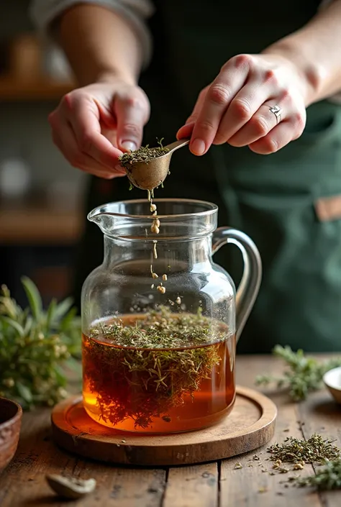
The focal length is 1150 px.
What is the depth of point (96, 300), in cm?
100.4
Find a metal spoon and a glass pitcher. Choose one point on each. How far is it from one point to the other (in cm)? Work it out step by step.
Metal spoon: pixel (153, 168), depth ≈ 97.0 cm
Glass pitcher: pixel (163, 317), depth ≈ 101.1 cm
Difference in the image plane ≈ 12.9 cm
Depth difference = 101.1 - 97.0 = 4.1 cm
Straight-line distance = sqrt(difference in the image plane^2 + depth difference^2) = sqrt(12.9^2 + 4.1^2) = 13.5 cm
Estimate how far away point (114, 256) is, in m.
1.006
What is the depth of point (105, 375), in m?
0.957
